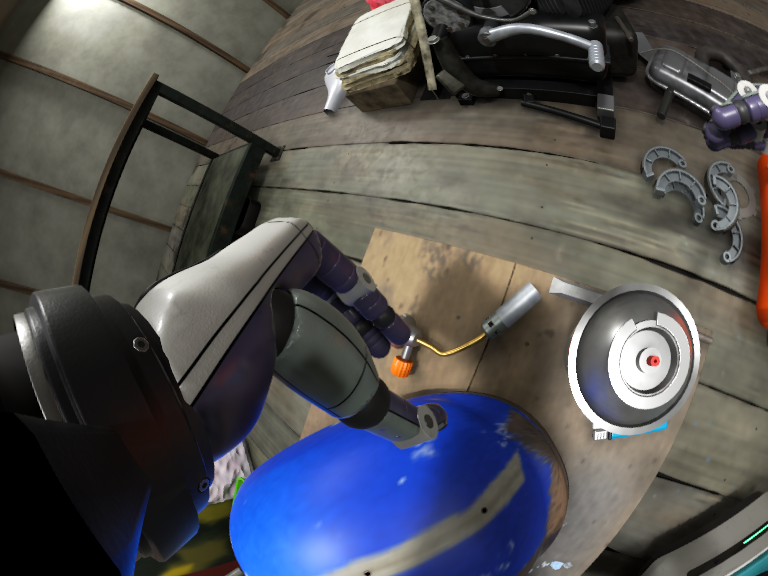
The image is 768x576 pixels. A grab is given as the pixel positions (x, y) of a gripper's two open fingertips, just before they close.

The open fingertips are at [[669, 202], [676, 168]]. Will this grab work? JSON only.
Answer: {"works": true}

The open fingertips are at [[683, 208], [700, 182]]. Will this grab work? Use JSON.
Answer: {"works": true}

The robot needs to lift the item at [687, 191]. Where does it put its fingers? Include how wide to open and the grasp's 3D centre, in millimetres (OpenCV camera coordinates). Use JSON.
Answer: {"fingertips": [[685, 211], [709, 225]], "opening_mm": 58, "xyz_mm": [570, -126, 307]}

